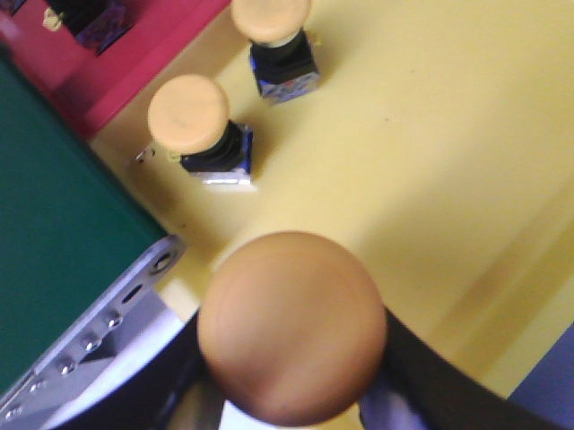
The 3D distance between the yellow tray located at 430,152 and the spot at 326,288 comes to 7.9 inches.
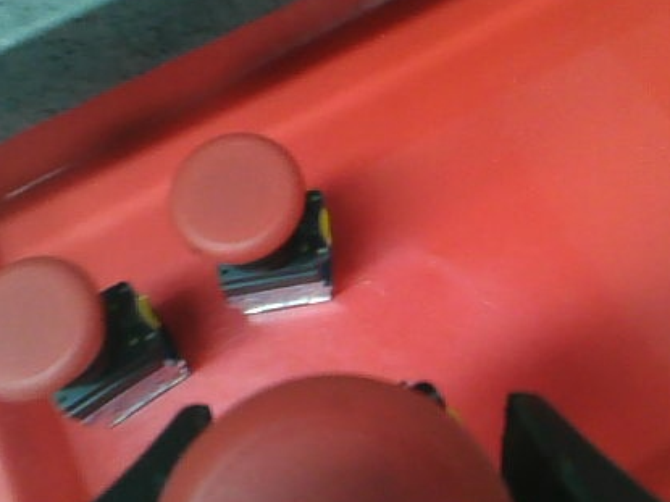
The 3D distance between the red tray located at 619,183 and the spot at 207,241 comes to 6.1 inches.
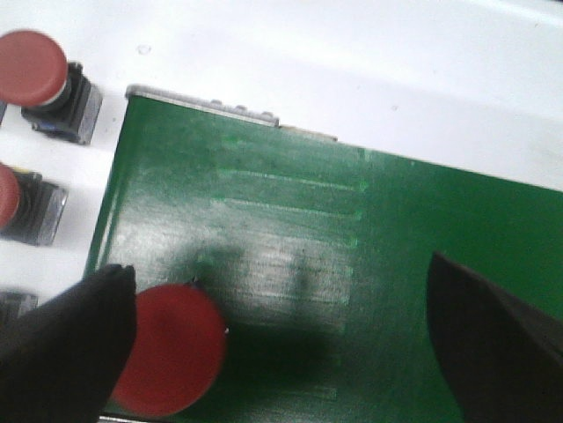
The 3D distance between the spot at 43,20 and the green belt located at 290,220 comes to 8.5 inches.
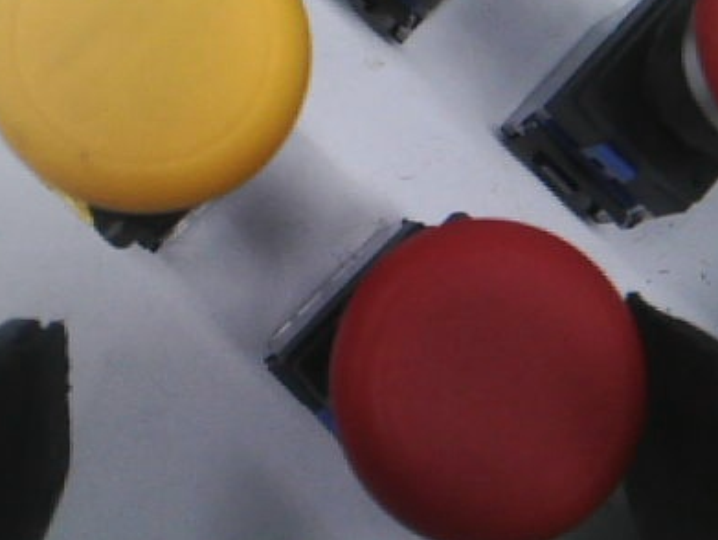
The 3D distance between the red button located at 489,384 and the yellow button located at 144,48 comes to 2.2 inches.
